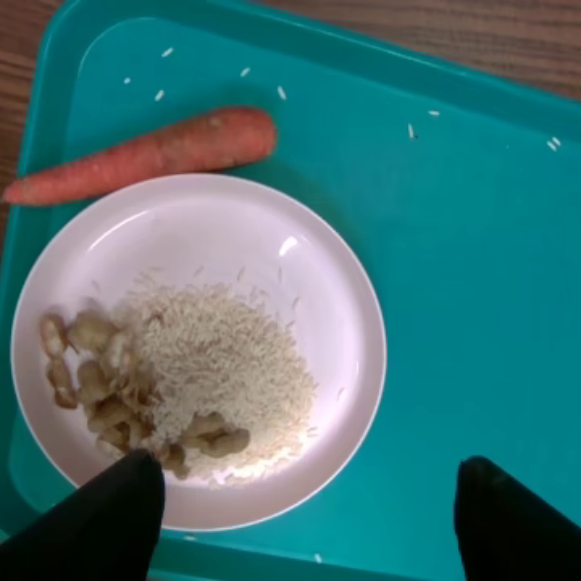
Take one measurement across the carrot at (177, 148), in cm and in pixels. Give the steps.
True size ≈ 12.4 cm
Edge pixels: (7, 189), (275, 126)
Apparent size = √((275 - 7)² + (189 - 126)²) = 275 px
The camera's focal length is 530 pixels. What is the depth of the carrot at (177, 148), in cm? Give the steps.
Depth = focal length · true size / apparent size = 530 · 12.4 / 275 = 23.9 cm
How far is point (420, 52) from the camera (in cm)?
25.7
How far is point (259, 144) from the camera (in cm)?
24.4
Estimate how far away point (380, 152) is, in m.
0.275
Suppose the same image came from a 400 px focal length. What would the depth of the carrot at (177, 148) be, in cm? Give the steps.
Depth = focal length · true size / apparent size = 400 · 12.4 / 275 = 18.0 cm
